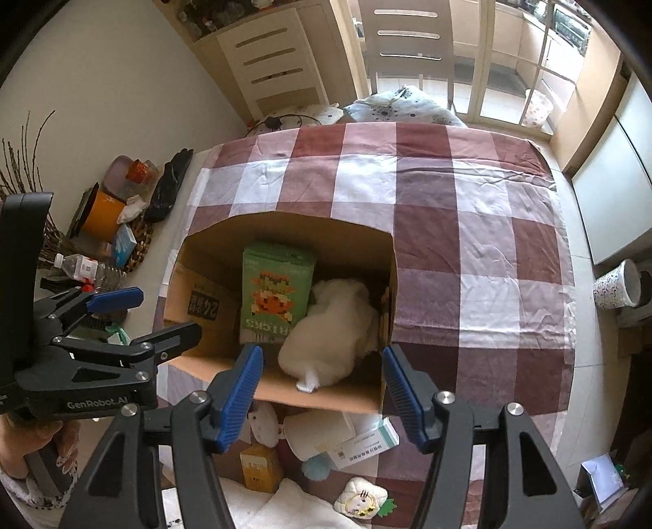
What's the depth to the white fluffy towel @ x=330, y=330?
roughly 24.4 cm
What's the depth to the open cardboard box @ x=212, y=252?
roughly 28.4 cm
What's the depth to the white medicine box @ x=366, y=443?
roughly 27.3 cm
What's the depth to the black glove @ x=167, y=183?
roughly 54.9 cm
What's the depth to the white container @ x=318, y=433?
roughly 27.3 cm
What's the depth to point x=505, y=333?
roughly 26.8 cm
